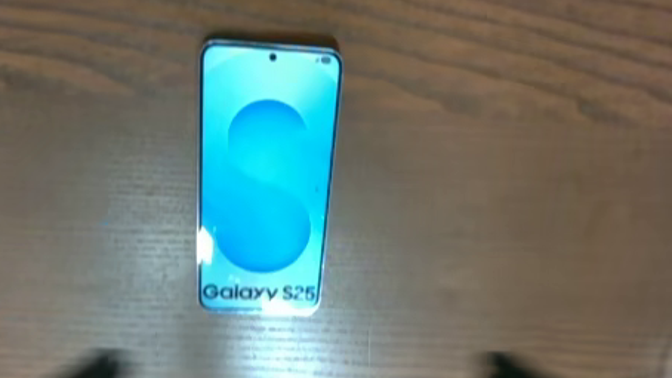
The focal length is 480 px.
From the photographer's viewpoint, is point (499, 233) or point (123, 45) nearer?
point (123, 45)

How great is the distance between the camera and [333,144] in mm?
253

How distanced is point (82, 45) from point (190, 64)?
0.166ft

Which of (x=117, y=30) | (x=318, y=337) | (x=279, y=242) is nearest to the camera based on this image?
(x=117, y=30)

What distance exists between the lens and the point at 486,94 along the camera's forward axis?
0.271m

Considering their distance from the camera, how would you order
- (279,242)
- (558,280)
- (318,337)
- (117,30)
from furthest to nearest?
(558,280) → (318,337) → (279,242) → (117,30)

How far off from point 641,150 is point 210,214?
25.8 cm

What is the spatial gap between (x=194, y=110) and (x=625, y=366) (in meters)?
0.350

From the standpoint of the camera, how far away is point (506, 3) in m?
0.259

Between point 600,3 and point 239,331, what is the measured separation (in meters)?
0.272

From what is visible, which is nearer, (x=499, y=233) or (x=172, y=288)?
(x=172, y=288)

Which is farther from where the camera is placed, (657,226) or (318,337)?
(657,226)

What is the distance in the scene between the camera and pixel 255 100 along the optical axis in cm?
23.7

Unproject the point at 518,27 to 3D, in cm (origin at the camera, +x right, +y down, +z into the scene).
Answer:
(9.6, -8.5, 26.4)

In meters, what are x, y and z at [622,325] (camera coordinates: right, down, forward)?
(0.199, 0.095, 0.345)

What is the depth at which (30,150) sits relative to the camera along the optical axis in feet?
0.754

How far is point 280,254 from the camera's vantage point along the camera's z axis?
0.265 m

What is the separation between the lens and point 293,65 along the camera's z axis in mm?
236

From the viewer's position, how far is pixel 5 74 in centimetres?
21.7

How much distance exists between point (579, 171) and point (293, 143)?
0.576 ft

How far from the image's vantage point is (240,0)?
0.231 m

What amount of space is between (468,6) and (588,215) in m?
0.152

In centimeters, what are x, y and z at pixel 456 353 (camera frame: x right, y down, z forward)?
(8.0, 11.0, 32.3)
